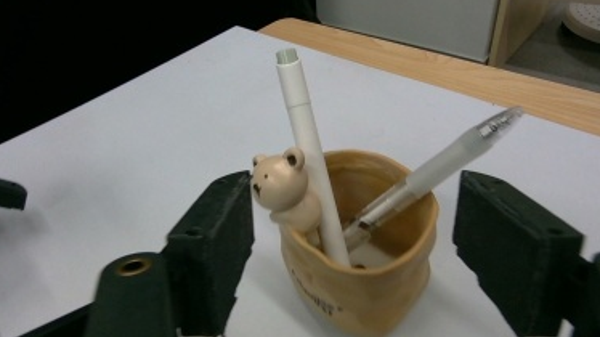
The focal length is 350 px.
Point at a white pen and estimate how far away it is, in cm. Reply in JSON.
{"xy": [480, 135], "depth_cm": 13.3}
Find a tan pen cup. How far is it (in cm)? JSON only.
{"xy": [363, 296], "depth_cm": 15.1}
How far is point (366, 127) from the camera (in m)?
0.32
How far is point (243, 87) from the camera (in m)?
0.41
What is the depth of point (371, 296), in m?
0.15
